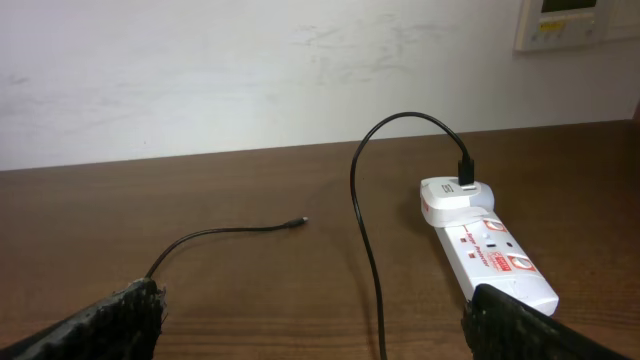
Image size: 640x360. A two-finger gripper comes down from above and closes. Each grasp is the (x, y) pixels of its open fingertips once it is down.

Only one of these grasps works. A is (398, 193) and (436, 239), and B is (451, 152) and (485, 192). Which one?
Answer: B

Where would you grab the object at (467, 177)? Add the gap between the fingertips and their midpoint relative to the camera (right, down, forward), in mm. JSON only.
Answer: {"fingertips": [[441, 173], [482, 167]], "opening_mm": 46, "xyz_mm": [156, -9, 348]}

